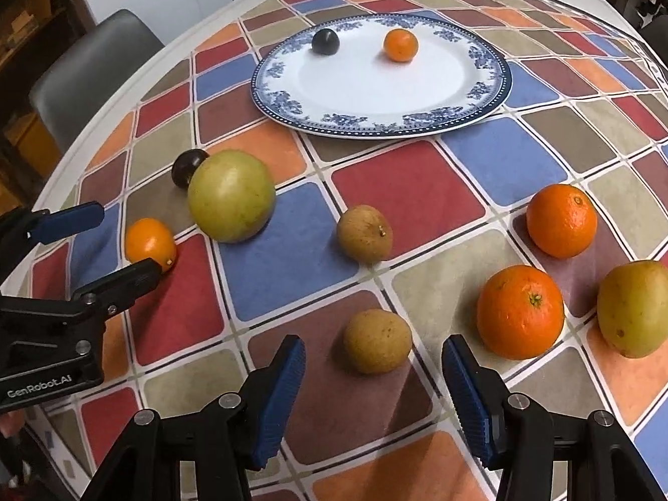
### To reach the large green fruit at pixel x=231, y=196, which way would the blue-rimmed white plate at pixel x=369, y=127 need to slide across the image, right or left?
Left

### Hey, the place where the yellow-green fruit at pixel x=637, y=308 is: how would the large green fruit at pixel x=231, y=196 have to move to get there, in the camera's left/right, up/down and forward/back? I need it in metres.
0.185 meters to the right, 0.052 meters down, 0.037 meters back

### Is the brown round fruit at pixel x=378, y=339 narrower than 0.044 meters or not? (yes/no)
Yes

### What vertical direction in the picture is the blue-rimmed white plate at pixel x=369, y=127 from the yellow-green fruit at pixel x=637, y=308, up or down?
Up

